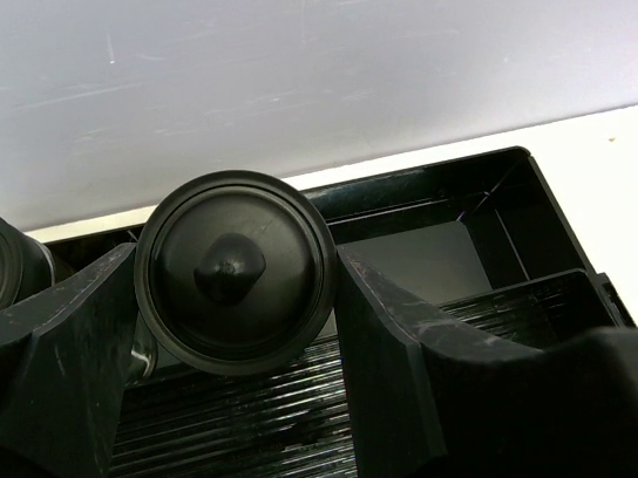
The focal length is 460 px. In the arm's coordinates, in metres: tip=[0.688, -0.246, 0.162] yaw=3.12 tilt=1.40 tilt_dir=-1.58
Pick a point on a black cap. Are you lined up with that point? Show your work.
Black cap: pixel (235, 260)
Where the gripper would land, going straight down: (237, 257)
Error right in the picture: about 0.001 m
Error up in the picture: about -0.010 m
Picture right, in the arm's axes = (cos(yaw), sin(yaw)) = (cos(3.12), sin(3.12)) = (-1.000, 0.022)
Picture up, in the arm's axes = (-sin(yaw), cos(yaw)) = (-0.022, -1.000)
Move = error right * picture right + error up * picture up = 0.001 * (-1.000, 0.022) + (-0.010) * (-0.022, -1.000) = (-0.001, 0.010) m
Target = tip + move = (0.688, -0.246) + (-0.001, 0.010) = (0.687, -0.236) m
Length of the move = sqrt((-0.001)^2 + 0.010^2) = 0.010 m
Lined up (within 0.02 m)? 0.010 < 0.02, so yes
